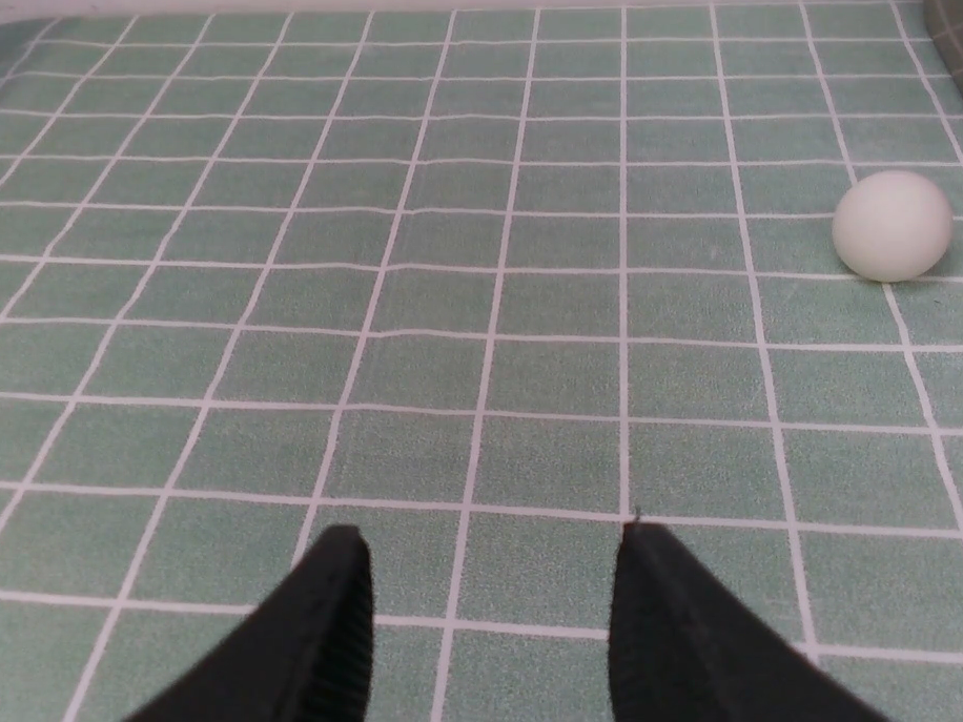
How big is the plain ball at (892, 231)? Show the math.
Physical size ~ 4.0 cm
Endpoints: (892, 170), (892, 282)
Apparent size = 282 - 170 = 112 px
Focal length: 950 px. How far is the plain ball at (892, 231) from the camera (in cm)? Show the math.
Depth = focal length * physical size / apparent size = 950 * 4.0 / 112 = 33.9 cm
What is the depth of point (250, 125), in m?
0.471
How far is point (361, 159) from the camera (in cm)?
44.4
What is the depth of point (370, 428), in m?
0.322
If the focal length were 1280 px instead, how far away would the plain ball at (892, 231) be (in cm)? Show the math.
Depth = focal length * physical size / apparent size = 1280 * 4.0 / 112 = 45.7 cm
